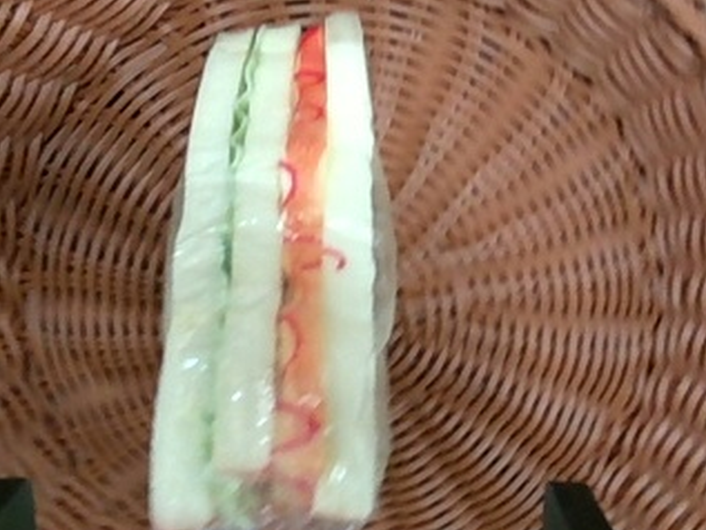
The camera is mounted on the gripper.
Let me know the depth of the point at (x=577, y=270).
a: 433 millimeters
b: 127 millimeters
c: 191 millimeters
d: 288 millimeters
d: 288 millimeters
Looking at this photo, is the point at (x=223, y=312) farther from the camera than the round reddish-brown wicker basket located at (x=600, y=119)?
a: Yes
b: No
b: No
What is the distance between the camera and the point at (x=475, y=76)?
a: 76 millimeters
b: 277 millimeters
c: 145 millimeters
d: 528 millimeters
b: 277 millimeters
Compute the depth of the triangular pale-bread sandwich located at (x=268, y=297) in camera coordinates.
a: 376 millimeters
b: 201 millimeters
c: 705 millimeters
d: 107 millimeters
b: 201 millimeters
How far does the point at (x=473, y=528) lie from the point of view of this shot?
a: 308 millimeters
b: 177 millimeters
a: 308 millimeters
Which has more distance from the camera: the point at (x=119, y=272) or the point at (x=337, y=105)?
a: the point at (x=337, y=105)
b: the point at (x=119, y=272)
b: the point at (x=119, y=272)
